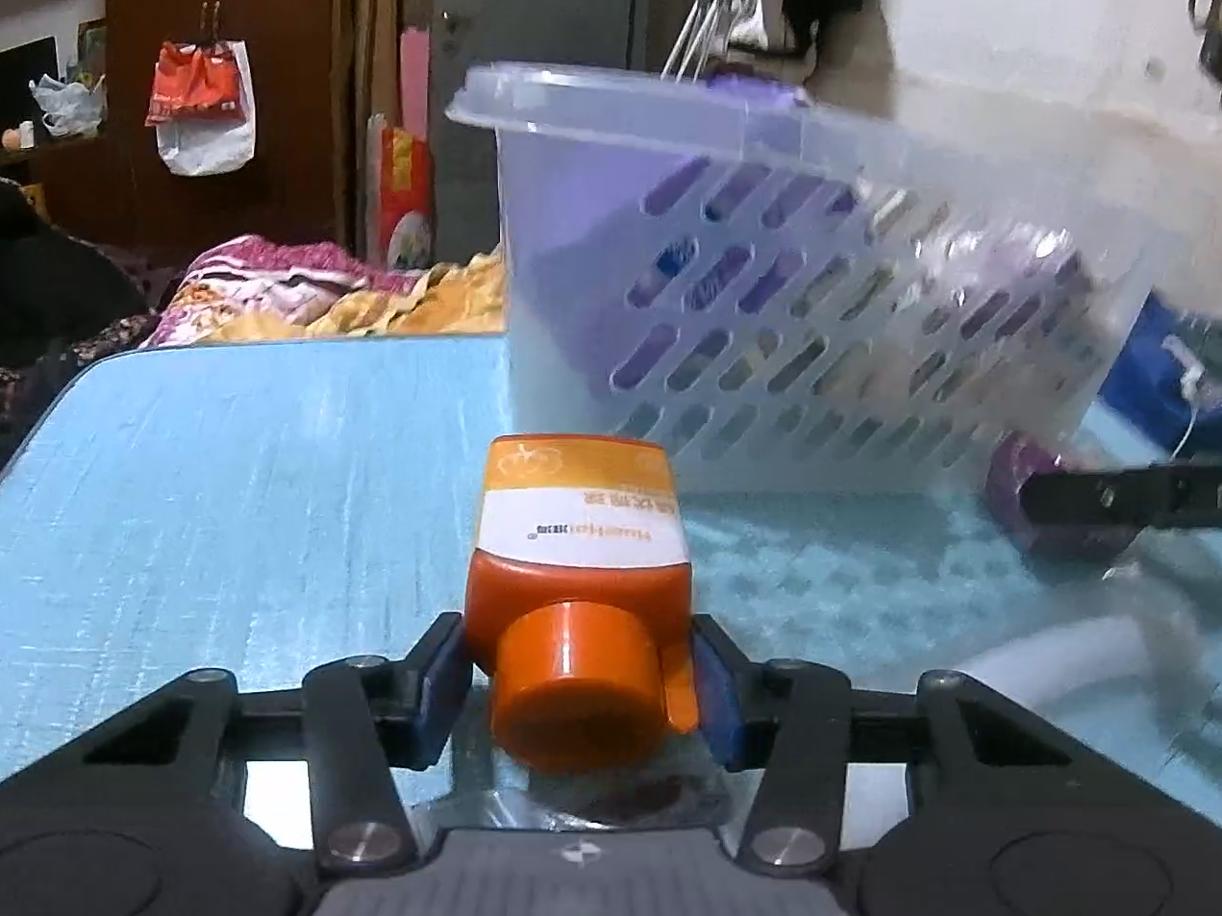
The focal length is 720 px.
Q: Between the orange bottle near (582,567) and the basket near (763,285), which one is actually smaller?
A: orange bottle
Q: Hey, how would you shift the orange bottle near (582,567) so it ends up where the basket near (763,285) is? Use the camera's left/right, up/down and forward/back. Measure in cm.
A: right 5.4, up 7.3, forward 6.5
